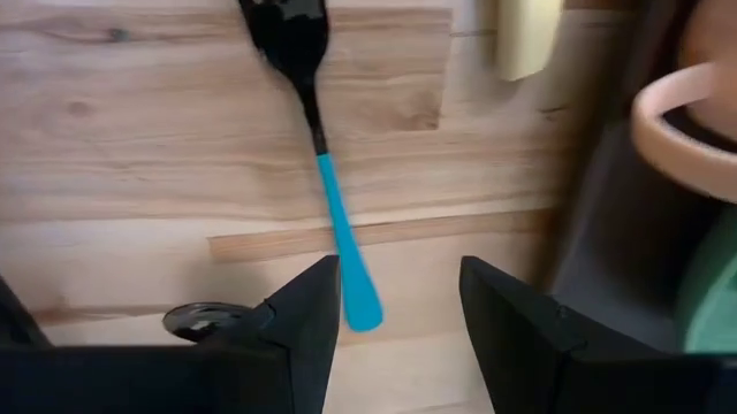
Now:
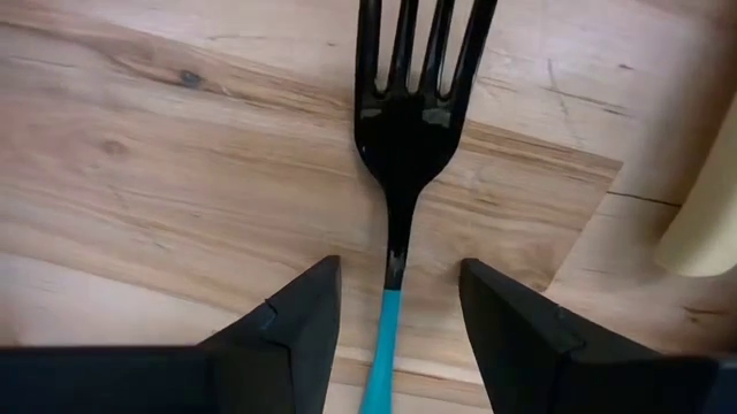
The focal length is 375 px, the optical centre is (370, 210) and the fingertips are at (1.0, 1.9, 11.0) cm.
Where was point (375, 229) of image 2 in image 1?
[294, 114]
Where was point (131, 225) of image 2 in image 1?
[115, 169]
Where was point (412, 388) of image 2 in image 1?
[371, 237]
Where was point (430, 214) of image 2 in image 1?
[331, 90]
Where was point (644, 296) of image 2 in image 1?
[508, 111]
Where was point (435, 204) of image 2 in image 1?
[332, 81]
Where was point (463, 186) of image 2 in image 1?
[347, 62]
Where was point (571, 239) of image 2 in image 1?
[440, 80]
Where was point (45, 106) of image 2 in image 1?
[14, 89]
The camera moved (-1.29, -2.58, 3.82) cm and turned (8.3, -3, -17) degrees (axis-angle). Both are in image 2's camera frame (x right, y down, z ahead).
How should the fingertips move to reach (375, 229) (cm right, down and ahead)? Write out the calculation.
In image 1: (294, 114)
Lens distortion: small
With the camera's turn undone = (294, 114) rotated by (-8.3, 3, 17) degrees = (338, 156)
Parallax in y = 156 − 229 = -73 px
Pixels from centre = 156 − 210 = -54 px
Depth = (focal length × move down − pixels from centre × move ahead) / parallax = (375 × (-2.58) − (-54) × 3.82) / (-73) = (-967.5 − (-206.28)) / (-73) = -761.22 / (-73) = 10.4 cm
Right of the camera = (x − centre x) × depth / focal length = (375 − 370) × 10.4 / 375 = 0.1 cm
Down from the camera = (y − centre y) × depth / focal length = (229 − 210) × 10.4 / 375 = 0.5 cm
From the fingertips = (right, down, depth) − fingertips = (0.1, 0.5, 10.4) − (1.0, 1.9, 11.0) = (-0.9, -1.4, -0.6) cm
Between the fingers? maybe
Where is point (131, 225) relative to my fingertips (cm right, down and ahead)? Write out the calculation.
In image 1: (115, 169)
Lens distortion: small
With the camera's turn undone = (115, 169) rotated by (-8.3, 3, 17) degrees = (161, 157)
Parallax in y = 157 − 225 = -68 px
Pixels from centre = 157 − 210 = -53 px
Depth = (focal length × move down − pixels from centre × move ahead) / parallax = (375 × (-2.58) − (-53) × 3.82) / (-68) = (-967.5 − (-202.46)) / (-68) = -765.04 / (-68) = 11.3 cm
Right of the camera = (x − centre x) × depth / focal length = (131 − 370) × 11.3 / 375 = -7.2 cm
Down from the camera = (y − centre y) × depth / focal length = (225 − 210) × 11.3 / 375 = 0.5 cm
From the fingertips = (right, down, depth) − fingertips = (-7.2, 0.5, 11.3) − (1.0, 1.9, 11.0) = (-8.2, -1.4, 0.3) cm
Between the fingers? no
